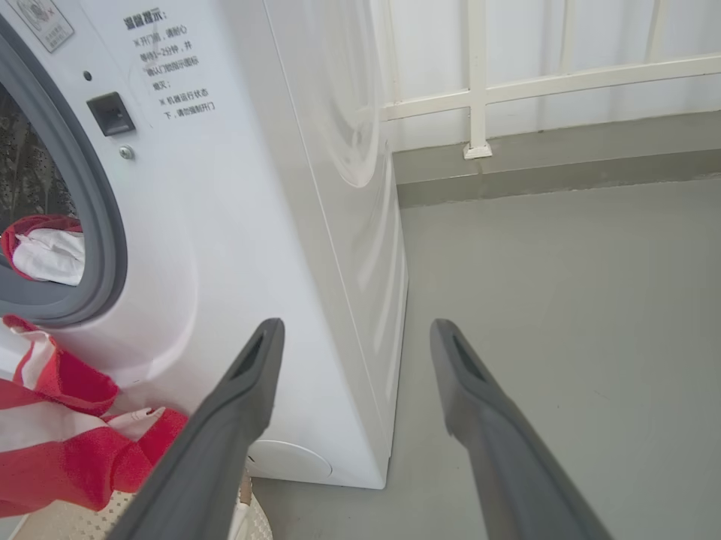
Q1. Distance between the white railing near (541, 82) and the surface at (529, 487) please
Tell me briefly.
A1. Roughly 111.6 cm in a straight line.

Q2. From this vantage point, how far off is the surface at (529, 487)? Tell me briefly.
A2. Somewhere near 5.9 cm.

Q3. Give me the range from the camera to the white railing near (541, 82). Tell me briefly.
A3. It's about 96.2 cm away.

Q4. Depth of the surface at (719, 158) from the viewer? Tell me briefly.
A4. The camera is 83.6 cm from the surface at (719, 158).

Q5. Tell me how much more distant the surface at (344, 52) is than the surface at (233, 403). Tell me briefly.
A5. Roughly 27.5 cm farther from the camera.

Q6. What depth would a depth sensor at the camera report for the surface at (464, 238)? Tell me briefly.
A6. Close to 86.5 cm.

Q7. From this vantage point, how far off is the surface at (179, 187)? Tell me briefly.
A7. 21.2 cm, roughly.

Q8. Does the surface at (432, 92) lie beyond 40 cm of the camera?
A8. yes

